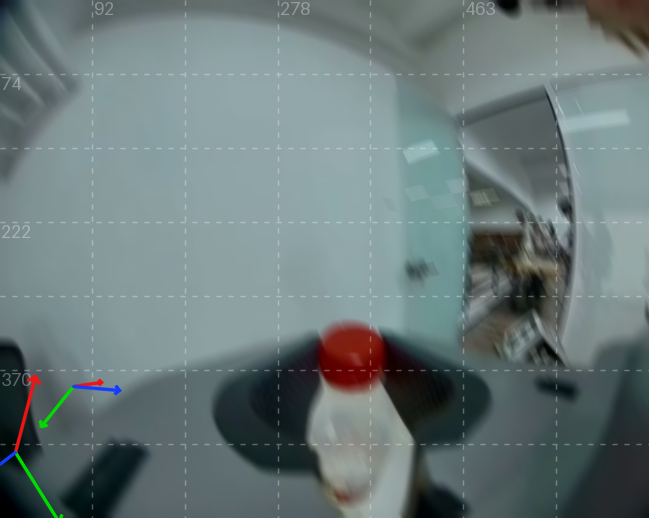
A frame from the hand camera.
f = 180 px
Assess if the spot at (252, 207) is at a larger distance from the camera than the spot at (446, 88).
No
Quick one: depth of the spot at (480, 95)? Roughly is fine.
The spot at (480, 95) sits about 92 centimetres away.
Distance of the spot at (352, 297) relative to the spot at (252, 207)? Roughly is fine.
Somewhere around 68 centimetres.
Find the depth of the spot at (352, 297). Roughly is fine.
That's 100 centimetres.
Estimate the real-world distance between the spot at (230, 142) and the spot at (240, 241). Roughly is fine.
Around 43 centimetres, point to point.
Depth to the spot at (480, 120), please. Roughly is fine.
Roughly 164 centimetres from the viewpoint.
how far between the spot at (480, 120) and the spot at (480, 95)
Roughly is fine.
They're about 120 centimetres apart.
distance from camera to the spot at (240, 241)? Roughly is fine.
Maybe 75 centimetres.
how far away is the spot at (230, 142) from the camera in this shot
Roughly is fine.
That's 67 centimetres.
